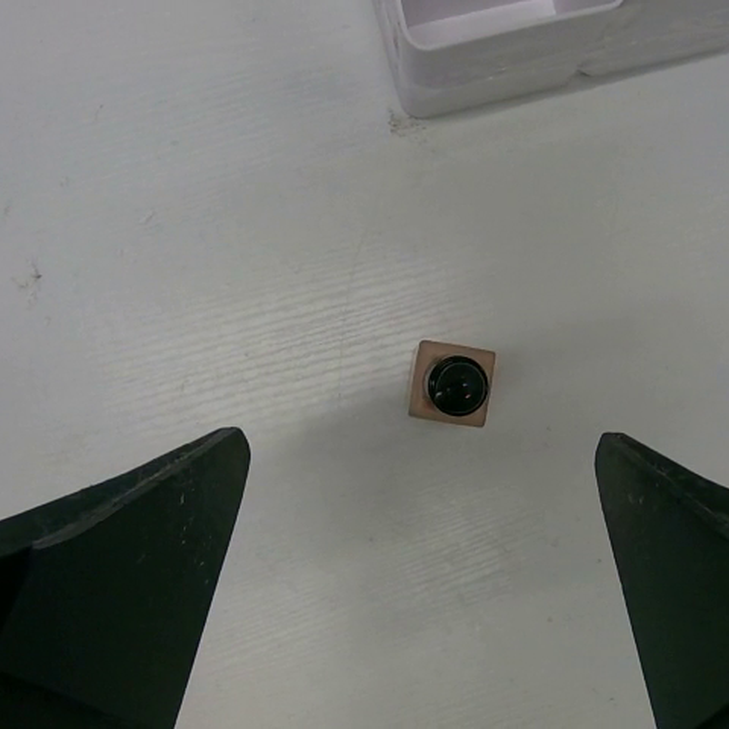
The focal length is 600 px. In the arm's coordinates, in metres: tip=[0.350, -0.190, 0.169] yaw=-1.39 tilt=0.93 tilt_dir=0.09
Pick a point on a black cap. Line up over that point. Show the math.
Black cap: at (453, 381)
Where the gripper would land: (397, 419)
Error right in the picture ≈ 0.015 m
Error up in the picture ≈ 0.017 m
Picture right, in the arm's axes = (cos(yaw), sin(yaw)) = (cos(-1.39), sin(-1.39)) = (0.180, -0.984)
Picture up, in the arm's axes = (-sin(yaw), cos(yaw)) = (0.984, 0.180)
Move = error right × picture right + error up × picture up = 0.015 × (0.180, -0.984) + 0.017 × (0.984, 0.180) = (0.019, -0.012) m
Target = tip + move = (0.350, -0.190) + (0.019, -0.012) = (0.369, -0.202) m
Length of the move = √(0.019² + (-0.012)²) = 0.022 m
Already lined up (within 0.02 m)? 0.022 ≥ 0.02, so no
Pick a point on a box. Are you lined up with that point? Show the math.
Box: at (556, 52)
Where the gripper would land: (397, 419)
Error right in the picture ≈ 0.067 m
Error up in the picture ≈ 0.166 m
Picture right, in the arm's axes = (cos(yaw), sin(yaw)) = (cos(-1.39), sin(-1.39)) = (0.180, -0.984)
Picture up, in the arm's axes = (-sin(yaw), cos(yaw)) = (0.984, 0.180)
Move = error right × picture right + error up × picture up = 0.067 × (0.180, -0.984) + 0.166 × (0.984, 0.180) = (0.175, -0.036) m
Target = tip + move = (0.350, -0.190) + (0.175, -0.036) = (0.525, -0.226) m
Length of the move = √(0.175² + (-0.036)²) = 0.179 m
Lined up (within 0.02 m)? 0.179 ≥ 0.02, so no
